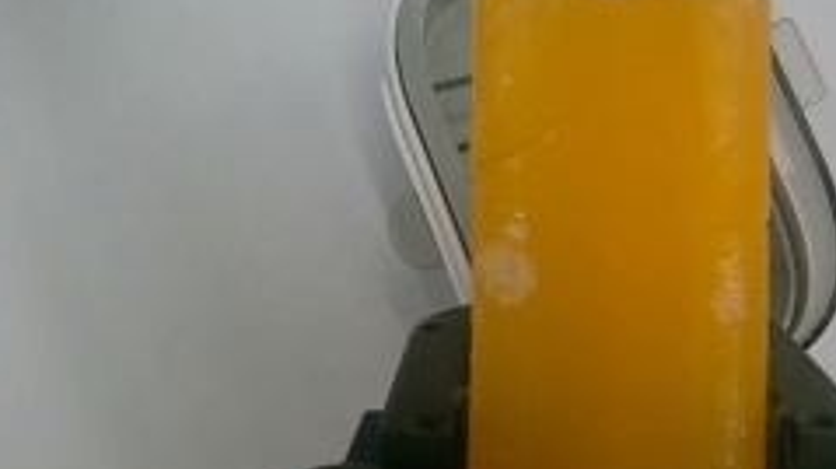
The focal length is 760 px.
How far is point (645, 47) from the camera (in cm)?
7.1
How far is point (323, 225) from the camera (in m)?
0.22
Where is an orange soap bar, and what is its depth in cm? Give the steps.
Pixel: (624, 64)
Opposite edges: (472, 351), (763, 355)
Apparent span = √((763 − 472)² + (355 − 351)²) = 291 px
Actual span ≈ 2.8 cm
Depth = focal length × actual span / apparent span = 760 × 2.8 / 291 = 7.3 cm
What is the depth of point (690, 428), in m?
0.07
